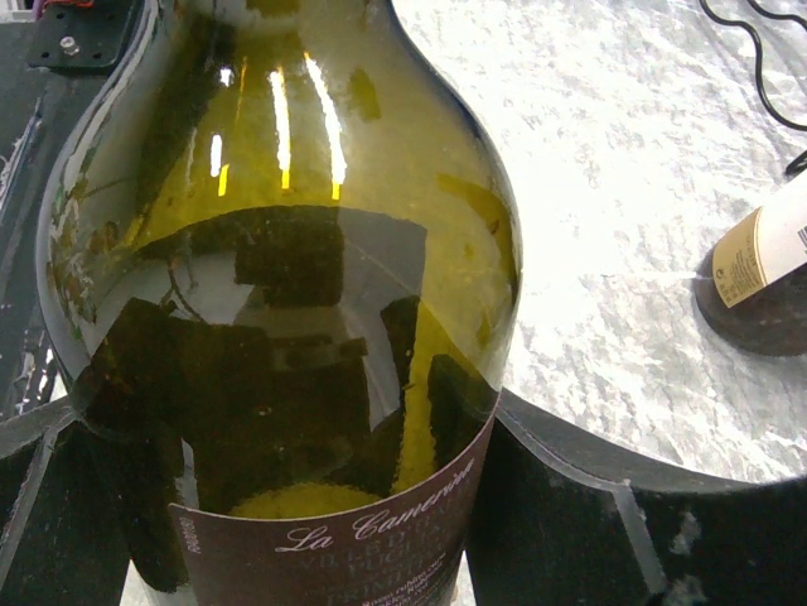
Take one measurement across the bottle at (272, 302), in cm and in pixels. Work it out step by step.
Physical size ≈ 6.8 cm
Edge pixels: (42, 302), (516, 302)
Apparent size = 516 − 42 = 474 px
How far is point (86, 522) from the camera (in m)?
0.099
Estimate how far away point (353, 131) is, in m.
0.063
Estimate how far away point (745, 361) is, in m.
0.295
